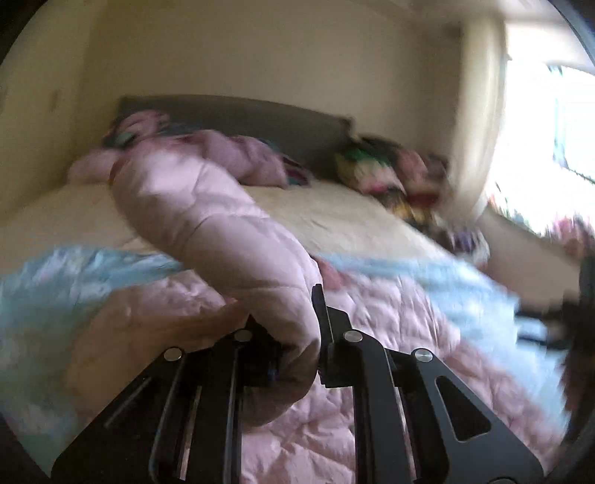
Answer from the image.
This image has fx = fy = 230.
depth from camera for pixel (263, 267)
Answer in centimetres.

About 7.6cm

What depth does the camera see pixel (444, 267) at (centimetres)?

About 66.6cm

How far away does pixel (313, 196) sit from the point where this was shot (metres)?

About 1.264m

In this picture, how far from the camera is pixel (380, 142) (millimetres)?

About 1694mm

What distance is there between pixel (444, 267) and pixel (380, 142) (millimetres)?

About 1372mm

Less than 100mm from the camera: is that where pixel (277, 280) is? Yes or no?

Yes

